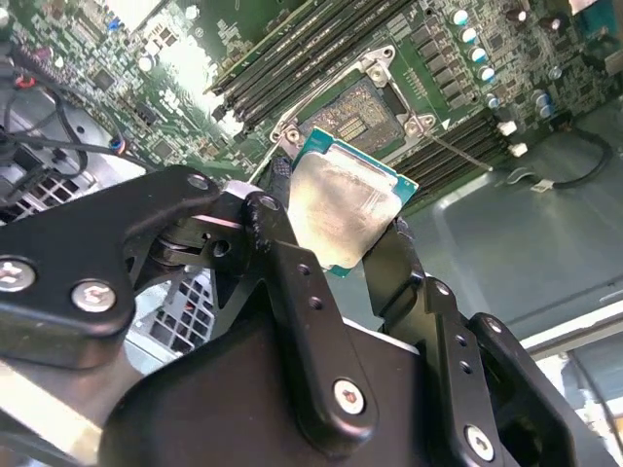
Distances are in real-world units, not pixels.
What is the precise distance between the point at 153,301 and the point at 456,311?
0.713ft

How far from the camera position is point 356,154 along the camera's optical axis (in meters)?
0.136

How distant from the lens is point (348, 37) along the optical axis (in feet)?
0.788

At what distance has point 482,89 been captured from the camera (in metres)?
0.258

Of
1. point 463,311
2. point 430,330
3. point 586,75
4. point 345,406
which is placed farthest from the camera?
point 586,75

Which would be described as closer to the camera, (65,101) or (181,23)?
(181,23)

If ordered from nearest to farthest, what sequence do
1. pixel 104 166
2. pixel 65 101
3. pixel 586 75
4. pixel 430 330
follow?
pixel 430 330, pixel 586 75, pixel 65 101, pixel 104 166

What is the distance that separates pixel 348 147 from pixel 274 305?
0.074 metres

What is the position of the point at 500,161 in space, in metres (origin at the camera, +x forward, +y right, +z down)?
(0.286, 0.143, -0.053)

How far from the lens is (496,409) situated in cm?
9.8

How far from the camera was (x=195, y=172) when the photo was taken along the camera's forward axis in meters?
0.107

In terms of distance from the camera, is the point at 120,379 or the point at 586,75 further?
the point at 586,75

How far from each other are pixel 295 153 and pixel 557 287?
0.182m

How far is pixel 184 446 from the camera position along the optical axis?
5.1 centimetres

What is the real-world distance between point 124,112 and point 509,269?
0.905 feet

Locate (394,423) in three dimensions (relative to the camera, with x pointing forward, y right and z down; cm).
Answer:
(7.0, 1.6, 3.5)

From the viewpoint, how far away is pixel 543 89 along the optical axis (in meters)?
0.258

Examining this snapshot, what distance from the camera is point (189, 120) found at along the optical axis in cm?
27.4

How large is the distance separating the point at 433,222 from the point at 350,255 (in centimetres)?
16.5

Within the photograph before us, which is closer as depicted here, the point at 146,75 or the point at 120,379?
the point at 120,379

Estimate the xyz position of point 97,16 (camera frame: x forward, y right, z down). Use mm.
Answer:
(236, -131, -134)

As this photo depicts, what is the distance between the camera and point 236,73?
0.829ft

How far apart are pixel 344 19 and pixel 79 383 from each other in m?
0.240
